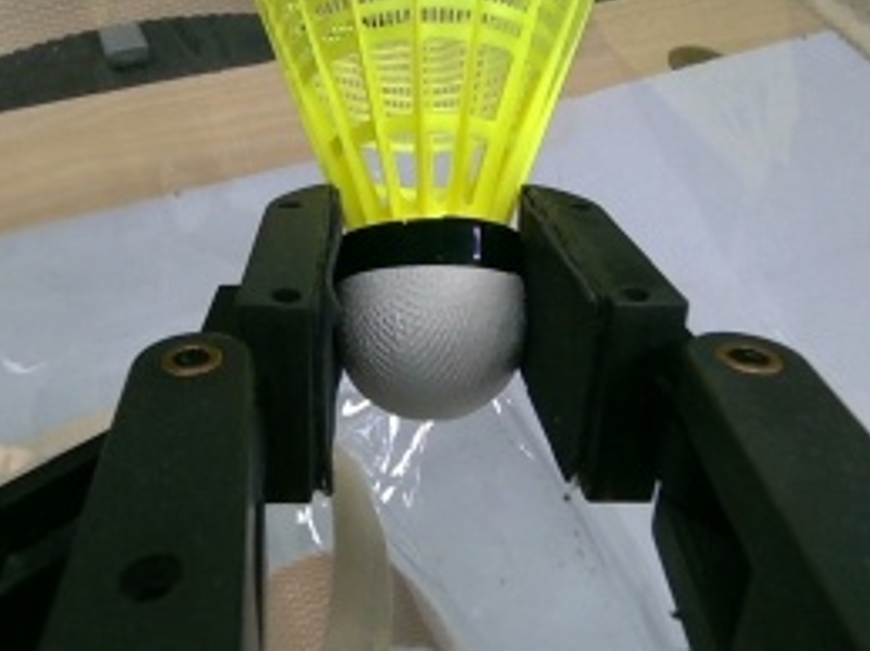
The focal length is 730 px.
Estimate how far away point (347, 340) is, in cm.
9.5
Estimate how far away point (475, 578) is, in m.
0.229
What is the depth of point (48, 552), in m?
0.065
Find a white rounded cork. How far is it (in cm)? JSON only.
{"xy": [431, 337], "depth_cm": 8.9}
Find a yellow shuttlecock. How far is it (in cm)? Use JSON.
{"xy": [431, 31], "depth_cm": 8.9}
